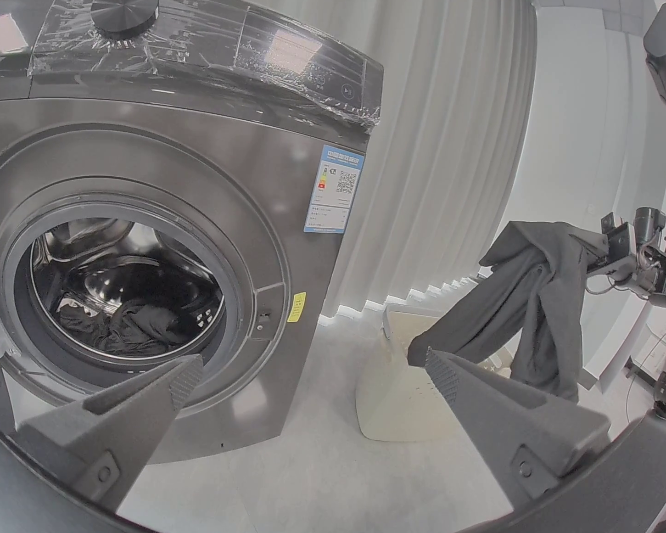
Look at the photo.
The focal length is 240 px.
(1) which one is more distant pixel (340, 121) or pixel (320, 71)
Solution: pixel (340, 121)
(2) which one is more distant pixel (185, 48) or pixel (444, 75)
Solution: pixel (444, 75)
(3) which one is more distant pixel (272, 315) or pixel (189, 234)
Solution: pixel (272, 315)
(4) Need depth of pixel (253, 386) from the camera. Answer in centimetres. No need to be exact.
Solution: 39 cm
